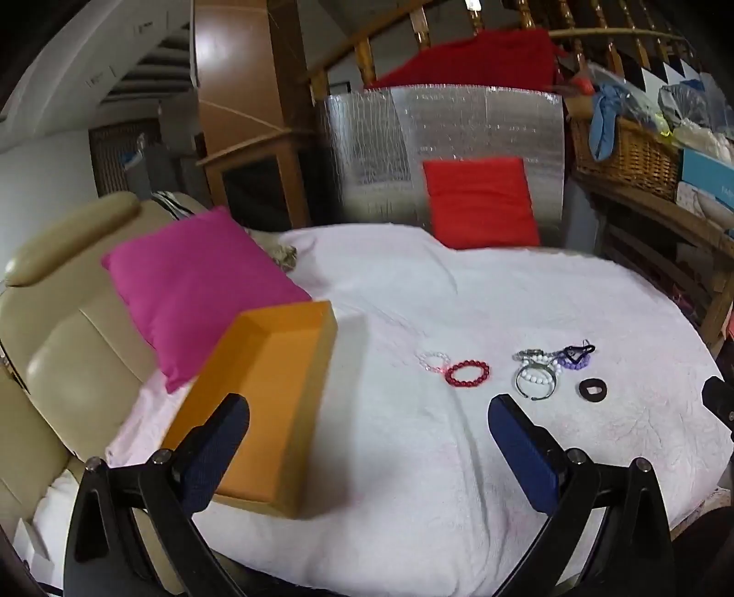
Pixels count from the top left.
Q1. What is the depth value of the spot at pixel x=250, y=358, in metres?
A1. 0.498 metres from the camera.

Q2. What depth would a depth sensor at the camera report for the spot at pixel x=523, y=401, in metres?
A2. I'd say 0.328 metres.

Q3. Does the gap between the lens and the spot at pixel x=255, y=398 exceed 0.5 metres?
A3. no

